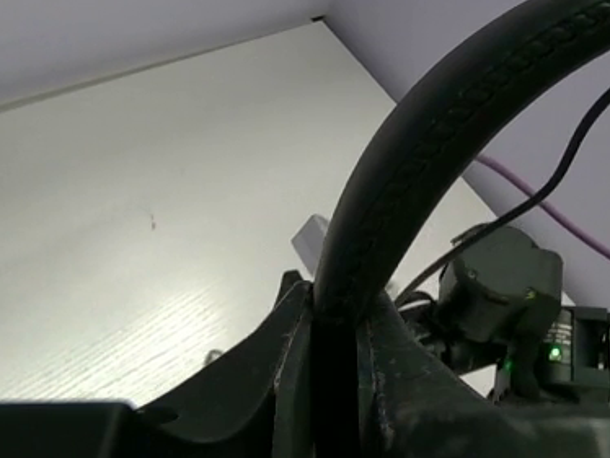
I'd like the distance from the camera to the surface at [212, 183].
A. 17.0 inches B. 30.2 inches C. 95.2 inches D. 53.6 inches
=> B.
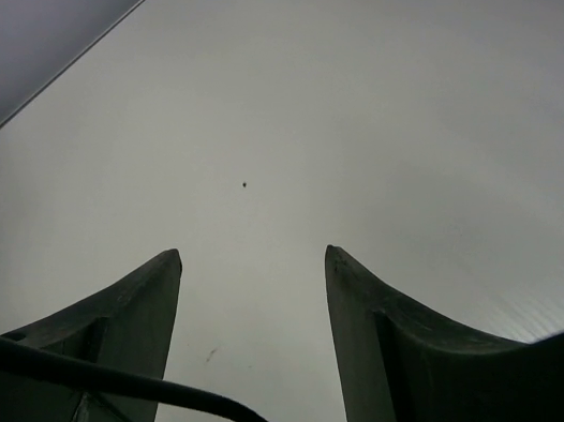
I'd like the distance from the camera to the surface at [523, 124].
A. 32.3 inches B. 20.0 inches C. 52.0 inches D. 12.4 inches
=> D.
